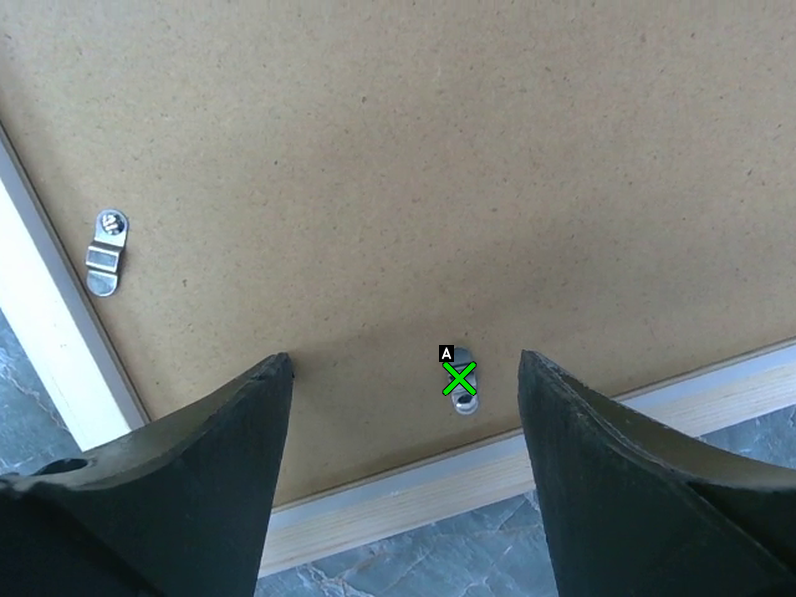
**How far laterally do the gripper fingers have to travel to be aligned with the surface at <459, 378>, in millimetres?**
16 millimeters to the right

